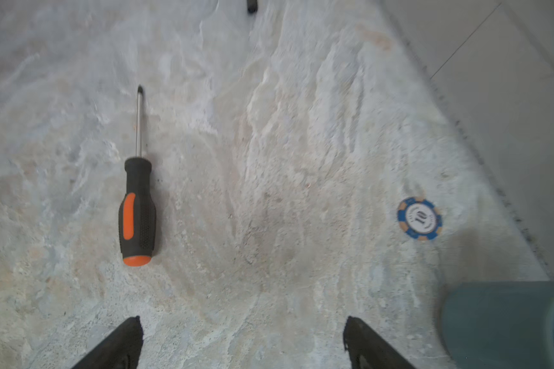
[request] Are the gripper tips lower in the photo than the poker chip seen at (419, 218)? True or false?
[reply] true
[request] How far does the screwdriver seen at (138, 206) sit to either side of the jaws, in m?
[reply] 0.096 m to the left
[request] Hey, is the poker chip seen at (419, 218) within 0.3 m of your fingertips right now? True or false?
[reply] true
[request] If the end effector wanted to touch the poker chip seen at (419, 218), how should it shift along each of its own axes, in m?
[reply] 0.167 m to the right, 0.022 m down, 0.117 m forward
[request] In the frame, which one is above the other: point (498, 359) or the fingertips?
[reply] the fingertips
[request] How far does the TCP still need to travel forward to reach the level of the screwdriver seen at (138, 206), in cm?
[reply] 10.3 cm
